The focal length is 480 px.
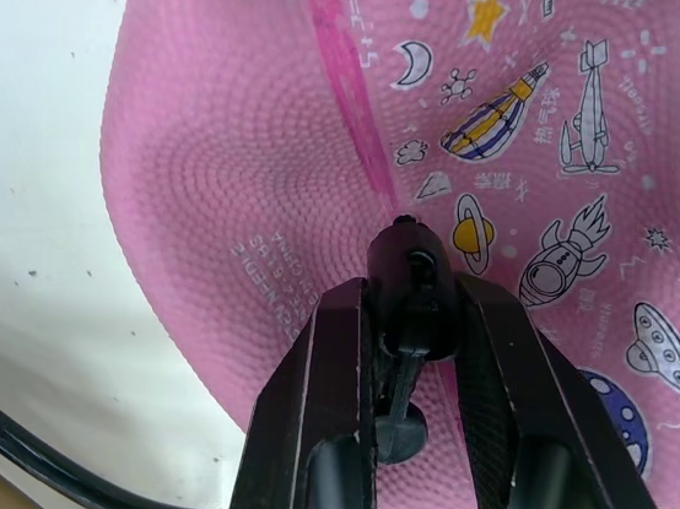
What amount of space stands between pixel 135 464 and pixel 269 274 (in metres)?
0.12

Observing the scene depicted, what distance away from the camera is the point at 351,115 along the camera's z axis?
8.9 cm

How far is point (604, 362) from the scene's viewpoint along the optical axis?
3.67 inches

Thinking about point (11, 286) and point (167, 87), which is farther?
point (11, 286)

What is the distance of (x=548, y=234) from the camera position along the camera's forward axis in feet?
0.33

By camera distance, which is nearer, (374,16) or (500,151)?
(374,16)

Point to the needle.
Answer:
(406, 258)

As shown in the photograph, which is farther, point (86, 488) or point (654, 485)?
point (86, 488)

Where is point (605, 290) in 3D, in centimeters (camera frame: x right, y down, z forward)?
(5.4, 0.7, 9.6)

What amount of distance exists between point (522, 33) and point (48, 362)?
0.16 m

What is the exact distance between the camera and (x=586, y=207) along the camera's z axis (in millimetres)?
98

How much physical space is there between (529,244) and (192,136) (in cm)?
6.9

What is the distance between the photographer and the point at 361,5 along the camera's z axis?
0.243 feet

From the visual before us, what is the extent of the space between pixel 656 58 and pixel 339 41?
0.179 feet

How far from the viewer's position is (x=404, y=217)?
0.315 feet

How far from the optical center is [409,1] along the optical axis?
0.244 feet

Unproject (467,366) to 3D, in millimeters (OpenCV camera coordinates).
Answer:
(22, 19, 81)

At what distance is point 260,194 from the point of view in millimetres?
95
